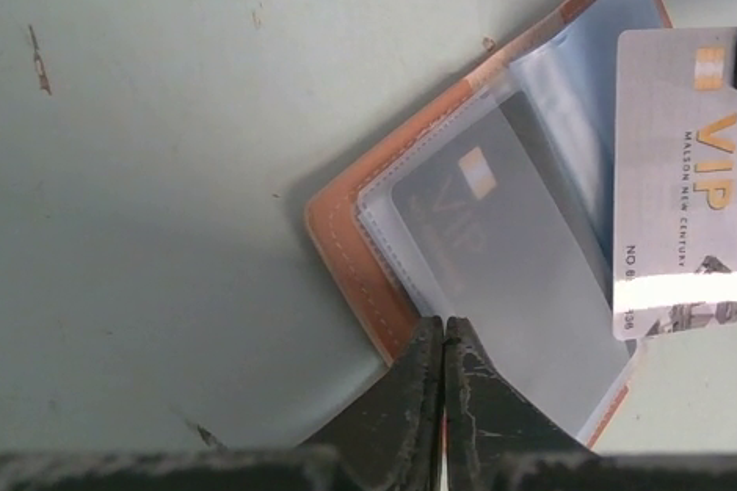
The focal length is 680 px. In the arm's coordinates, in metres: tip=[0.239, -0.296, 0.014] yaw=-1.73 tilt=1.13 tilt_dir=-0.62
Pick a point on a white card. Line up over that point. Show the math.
White card: at (703, 129)
Where the gripper would land: (414, 332)
Offset right in the picture ≈ 0.075 m
Offset up in the picture ≈ 0.055 m
Picture right, in the arm's axes = (cos(yaw), sin(yaw)) = (cos(-1.73), sin(-1.73)) = (-0.159, -0.987)
Picture up, in the arm's axes = (-sin(yaw), cos(yaw)) = (0.987, -0.159)
Move = offset right · picture right + offset up · picture up = 0.075 · (-0.159, -0.987) + 0.055 · (0.987, -0.159) = (0.042, -0.083) m
Goal = tip + move = (0.239, -0.296) + (0.042, -0.083) = (0.281, -0.379) m
Length of the move = √(0.042² + (-0.083)²) = 0.093 m
Lined up already (within 0.02 m)? 0.093 ≥ 0.02, so no
